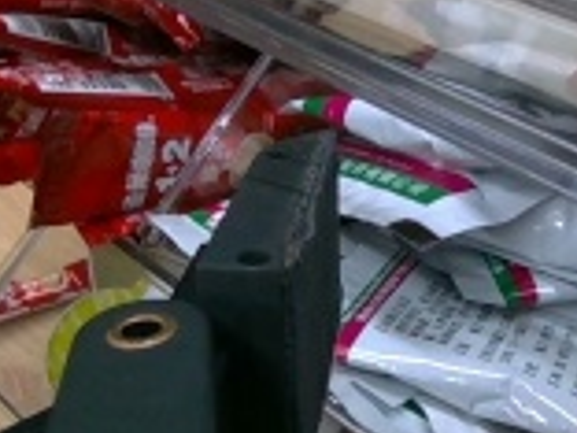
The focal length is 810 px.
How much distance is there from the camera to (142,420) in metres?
0.064

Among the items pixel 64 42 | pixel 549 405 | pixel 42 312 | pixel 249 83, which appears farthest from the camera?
pixel 42 312

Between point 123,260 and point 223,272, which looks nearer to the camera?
point 223,272

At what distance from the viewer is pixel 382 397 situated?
14.8cm

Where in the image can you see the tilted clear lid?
(467, 94)

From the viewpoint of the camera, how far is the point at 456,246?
16.9 cm

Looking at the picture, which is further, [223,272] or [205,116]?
[205,116]

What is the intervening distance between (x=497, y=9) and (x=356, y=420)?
3.41 inches

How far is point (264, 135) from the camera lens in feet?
0.647

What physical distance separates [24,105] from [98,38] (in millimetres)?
55

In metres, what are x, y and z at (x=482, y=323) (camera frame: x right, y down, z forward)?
(0.039, 0.021, 0.157)

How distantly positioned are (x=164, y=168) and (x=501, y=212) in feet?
0.250

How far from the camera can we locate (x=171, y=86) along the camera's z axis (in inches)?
7.72

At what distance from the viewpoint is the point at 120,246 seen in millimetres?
185

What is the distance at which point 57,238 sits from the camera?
33.9 cm

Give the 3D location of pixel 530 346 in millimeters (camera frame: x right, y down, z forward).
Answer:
(46, 25, 150)

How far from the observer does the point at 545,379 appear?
0.141 m

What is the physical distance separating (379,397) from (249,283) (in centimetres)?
8.0
